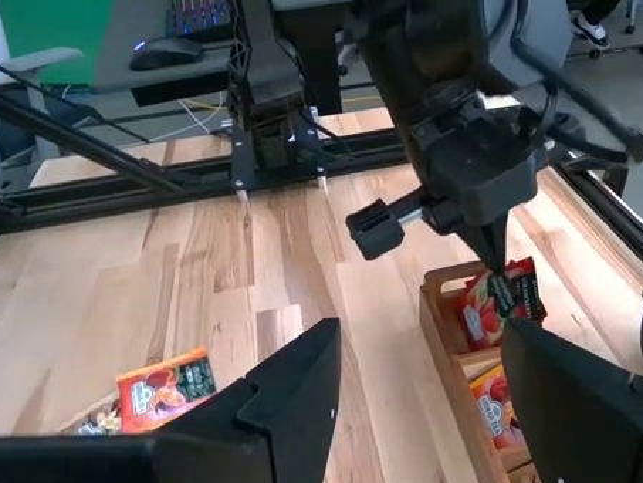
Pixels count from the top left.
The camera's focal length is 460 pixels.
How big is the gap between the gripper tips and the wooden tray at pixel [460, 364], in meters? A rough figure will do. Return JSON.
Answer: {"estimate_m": 0.26}
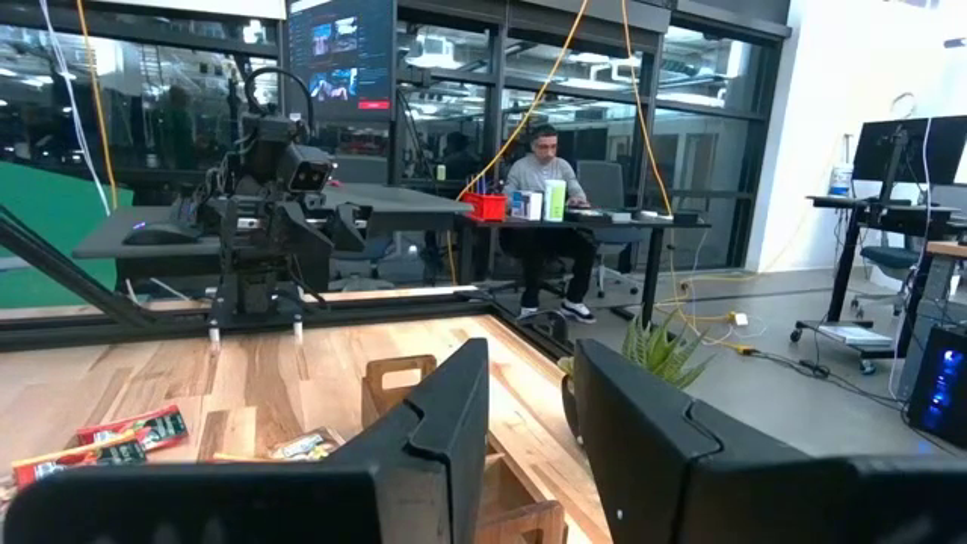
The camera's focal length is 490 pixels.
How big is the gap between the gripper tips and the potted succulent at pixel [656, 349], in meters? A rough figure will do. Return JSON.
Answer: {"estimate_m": 0.35}
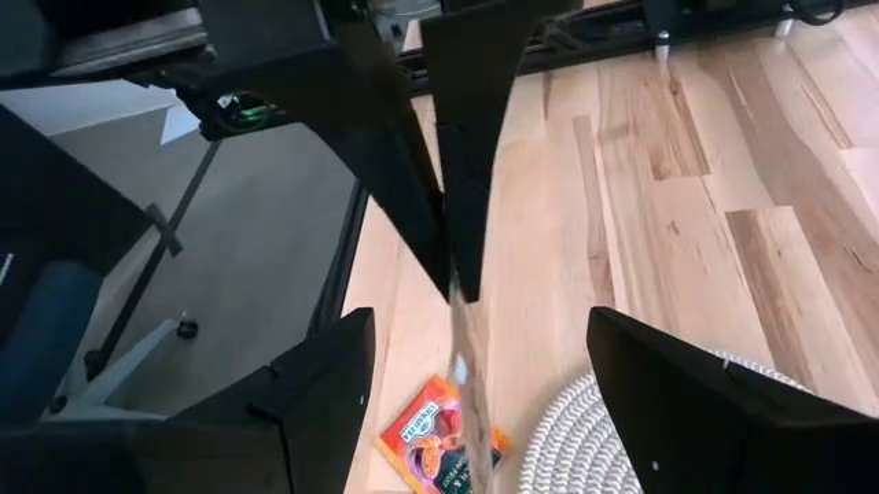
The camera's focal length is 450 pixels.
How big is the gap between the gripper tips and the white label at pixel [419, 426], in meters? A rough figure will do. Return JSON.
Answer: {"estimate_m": 0.23}
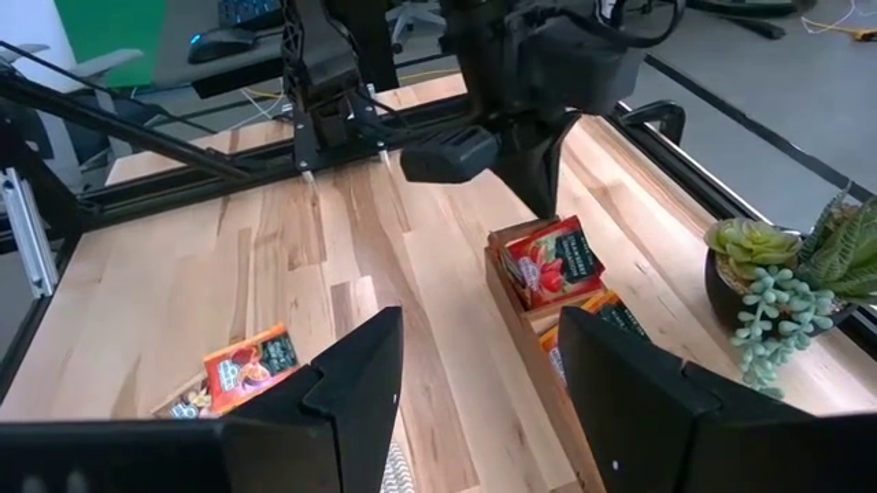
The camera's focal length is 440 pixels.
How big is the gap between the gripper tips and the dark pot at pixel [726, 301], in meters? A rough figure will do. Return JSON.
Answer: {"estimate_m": 0.31}
